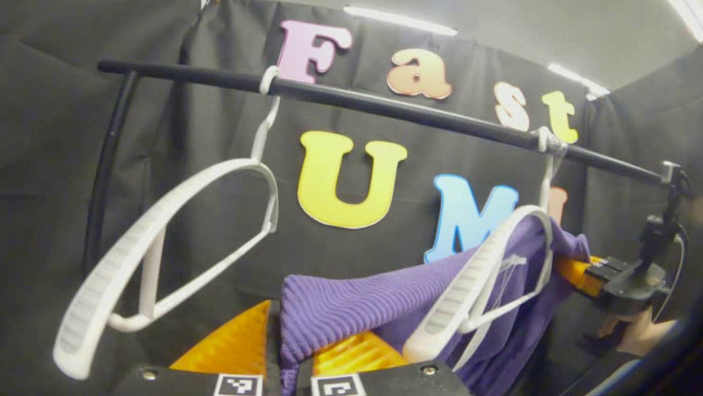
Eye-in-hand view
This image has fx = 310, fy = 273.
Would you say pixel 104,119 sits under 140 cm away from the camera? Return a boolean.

True

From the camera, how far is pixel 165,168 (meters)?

It's roughly 0.776 m from the lens.

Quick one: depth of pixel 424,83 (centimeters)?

I'd estimate 100.0 cm.

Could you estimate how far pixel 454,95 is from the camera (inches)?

Roughly 39.6 in.

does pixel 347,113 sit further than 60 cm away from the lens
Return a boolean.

True

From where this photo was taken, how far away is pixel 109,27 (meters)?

0.495 m or so.

